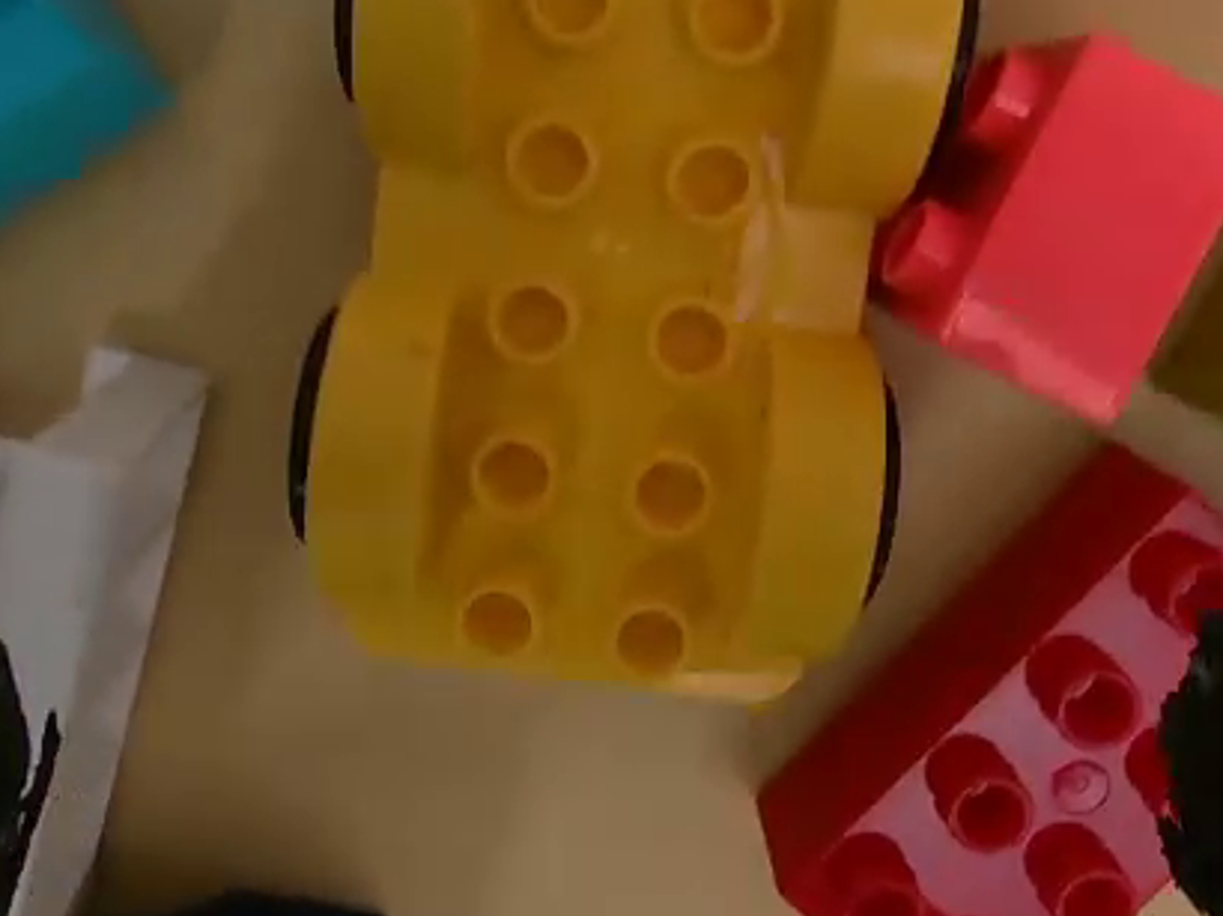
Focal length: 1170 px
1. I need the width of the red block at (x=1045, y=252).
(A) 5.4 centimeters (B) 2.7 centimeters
B
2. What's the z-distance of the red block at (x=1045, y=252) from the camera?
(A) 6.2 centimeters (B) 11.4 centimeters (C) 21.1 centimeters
B
